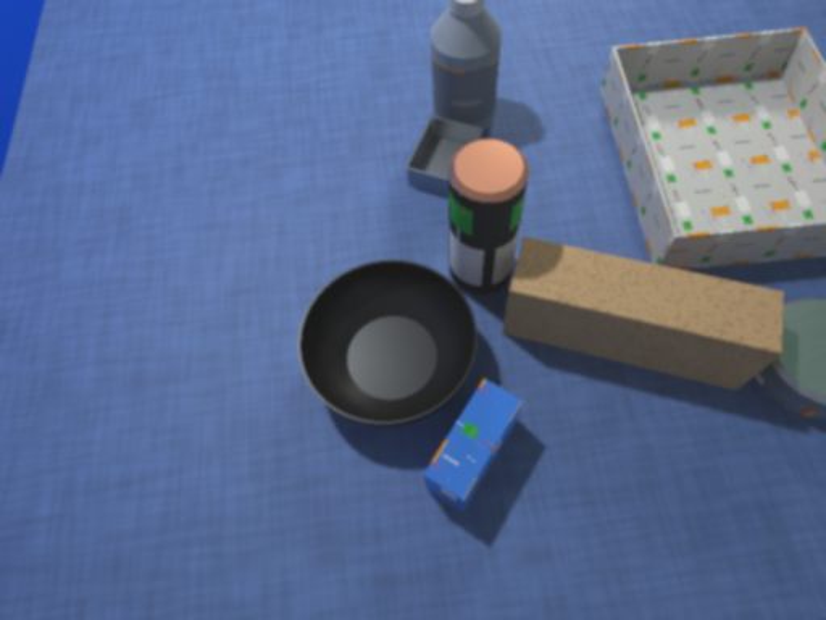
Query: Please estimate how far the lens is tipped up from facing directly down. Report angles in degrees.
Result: Around 27 degrees.
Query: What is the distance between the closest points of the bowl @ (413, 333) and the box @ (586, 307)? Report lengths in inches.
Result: Around 1 in.
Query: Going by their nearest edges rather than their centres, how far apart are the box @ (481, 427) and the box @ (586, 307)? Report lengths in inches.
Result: Around 2 in.
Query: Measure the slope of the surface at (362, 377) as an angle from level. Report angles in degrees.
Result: Around 2 degrees.
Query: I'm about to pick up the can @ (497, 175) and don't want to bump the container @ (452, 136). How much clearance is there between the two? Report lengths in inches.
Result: Around 2 in.
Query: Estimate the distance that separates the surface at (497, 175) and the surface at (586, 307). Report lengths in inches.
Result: Around 4 in.
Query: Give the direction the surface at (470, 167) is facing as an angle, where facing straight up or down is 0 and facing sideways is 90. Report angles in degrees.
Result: Around 0 degrees.
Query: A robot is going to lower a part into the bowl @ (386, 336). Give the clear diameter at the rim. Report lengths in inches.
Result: Around 5 in.
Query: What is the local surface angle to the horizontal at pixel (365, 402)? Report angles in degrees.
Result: Around 32 degrees.
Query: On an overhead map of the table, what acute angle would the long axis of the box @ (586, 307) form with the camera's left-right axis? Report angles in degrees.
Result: Around 17 degrees.
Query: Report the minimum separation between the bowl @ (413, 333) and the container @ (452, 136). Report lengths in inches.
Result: Around 4 in.
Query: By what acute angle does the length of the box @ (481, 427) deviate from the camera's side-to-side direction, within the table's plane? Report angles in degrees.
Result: Around 57 degrees.
